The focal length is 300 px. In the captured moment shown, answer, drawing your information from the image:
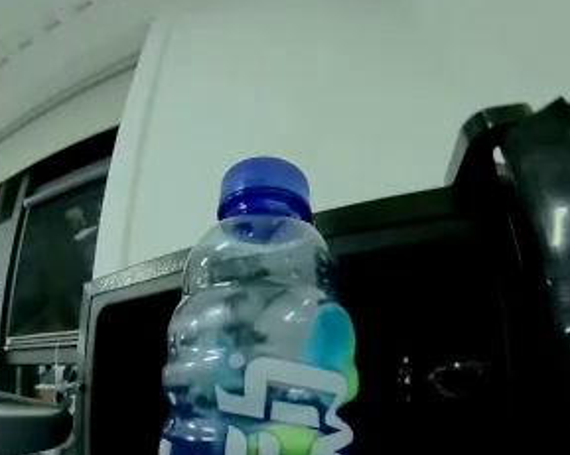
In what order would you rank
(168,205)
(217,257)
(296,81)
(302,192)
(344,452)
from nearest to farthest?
(344,452), (217,257), (302,192), (168,205), (296,81)

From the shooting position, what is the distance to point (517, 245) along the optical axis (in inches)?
5.24

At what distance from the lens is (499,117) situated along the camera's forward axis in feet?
0.404

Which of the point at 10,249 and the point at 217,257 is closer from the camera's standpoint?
the point at 217,257

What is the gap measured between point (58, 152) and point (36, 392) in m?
1.226

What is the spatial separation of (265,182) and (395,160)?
0.688m

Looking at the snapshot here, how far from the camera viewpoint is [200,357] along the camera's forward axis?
7.3 cm

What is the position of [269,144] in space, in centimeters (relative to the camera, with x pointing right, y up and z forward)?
(-3.9, 21.9, 81.9)

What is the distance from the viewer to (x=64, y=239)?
119.9cm

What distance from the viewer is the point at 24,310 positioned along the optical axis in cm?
107.5

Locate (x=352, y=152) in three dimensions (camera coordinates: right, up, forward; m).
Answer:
(0.162, 0.186, 0.760)

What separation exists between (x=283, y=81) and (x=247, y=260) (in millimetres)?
958

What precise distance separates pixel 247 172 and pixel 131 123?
41.43 inches

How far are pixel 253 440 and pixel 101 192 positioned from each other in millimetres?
1473

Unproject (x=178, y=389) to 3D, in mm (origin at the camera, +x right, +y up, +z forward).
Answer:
(-30, -44, 71)

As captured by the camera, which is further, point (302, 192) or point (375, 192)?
point (375, 192)

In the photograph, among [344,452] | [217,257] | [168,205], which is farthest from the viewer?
[168,205]

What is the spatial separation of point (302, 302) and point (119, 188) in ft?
3.008

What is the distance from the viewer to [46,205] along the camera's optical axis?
132.9 cm

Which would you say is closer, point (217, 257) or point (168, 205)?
point (217, 257)

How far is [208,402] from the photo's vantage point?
0.216ft

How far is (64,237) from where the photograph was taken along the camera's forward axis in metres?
1.204

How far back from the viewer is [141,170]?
88.8 cm
